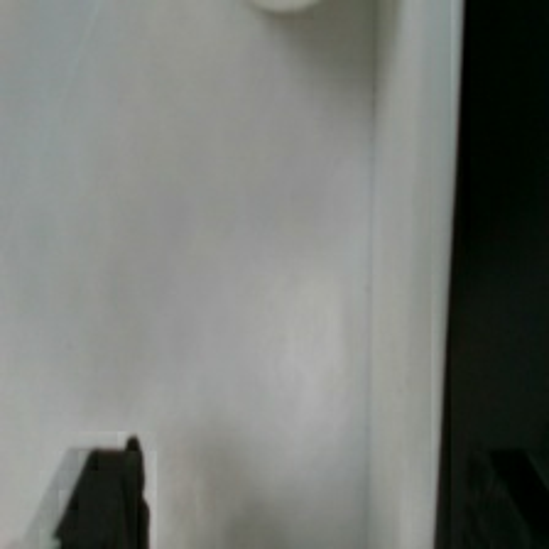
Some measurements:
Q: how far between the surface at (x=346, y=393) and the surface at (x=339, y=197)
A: Approx. 3.0cm.
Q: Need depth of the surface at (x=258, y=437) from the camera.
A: Approx. 10.4cm.
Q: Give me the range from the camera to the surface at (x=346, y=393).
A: Approx. 10.2cm.
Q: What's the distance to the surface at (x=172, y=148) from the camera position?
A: Approx. 8.9cm.
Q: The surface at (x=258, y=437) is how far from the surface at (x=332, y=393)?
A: Approx. 2.1cm.
